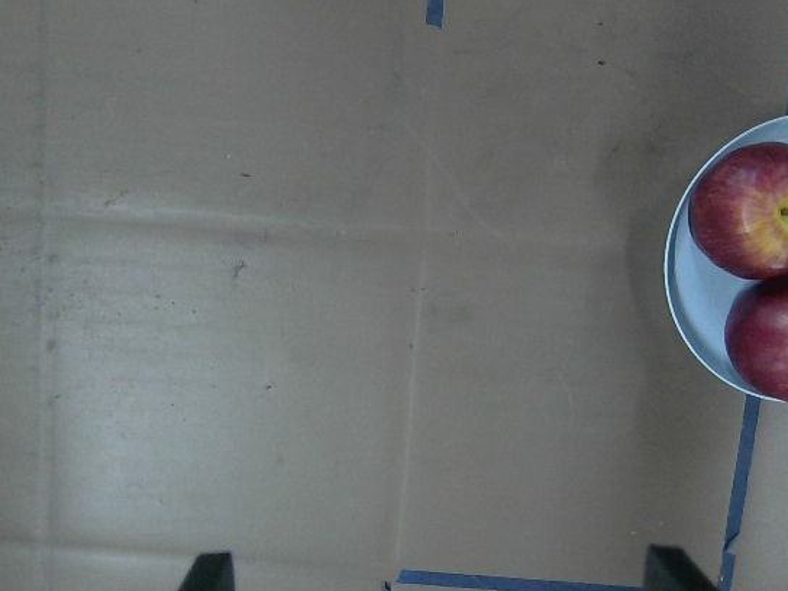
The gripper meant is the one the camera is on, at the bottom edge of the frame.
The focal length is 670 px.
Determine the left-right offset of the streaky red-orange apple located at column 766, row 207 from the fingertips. right 0.195m
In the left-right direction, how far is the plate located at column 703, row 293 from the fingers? right 0.191m
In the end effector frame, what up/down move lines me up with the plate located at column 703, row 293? up 0.050m
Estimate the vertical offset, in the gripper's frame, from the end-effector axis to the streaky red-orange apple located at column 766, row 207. up 0.100m
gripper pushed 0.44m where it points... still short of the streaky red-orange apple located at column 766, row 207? no
